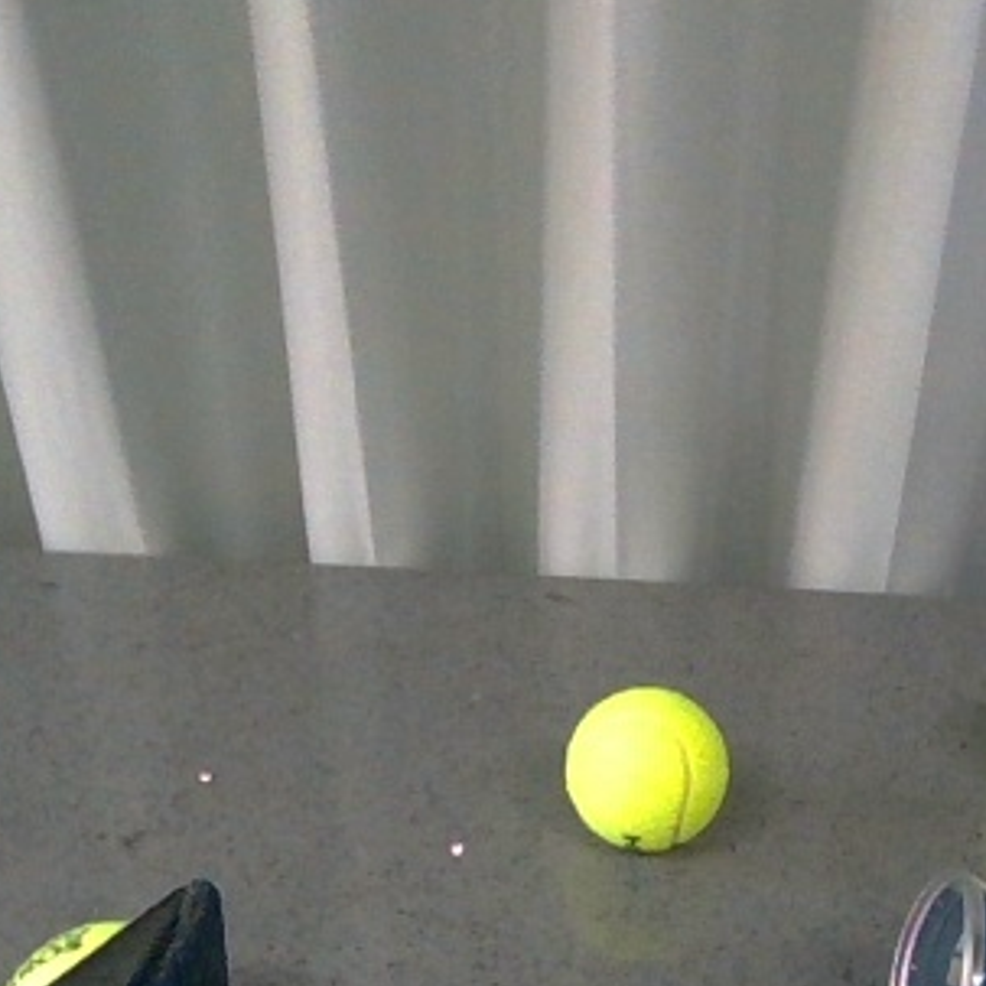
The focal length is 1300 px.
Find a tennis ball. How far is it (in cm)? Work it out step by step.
Position in the image: (645, 763)
Edge pixels: (647, 688), (647, 850)
Size in the image = 850 − 688 = 162 px
True size ≈ 6.7 cm
Depth = focal length × true size ÷ size in the image = 1300 × 6.7 ÷ 162 = 53.8 cm
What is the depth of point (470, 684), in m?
0.656
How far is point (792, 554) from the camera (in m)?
0.756
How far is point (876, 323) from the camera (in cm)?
67.4
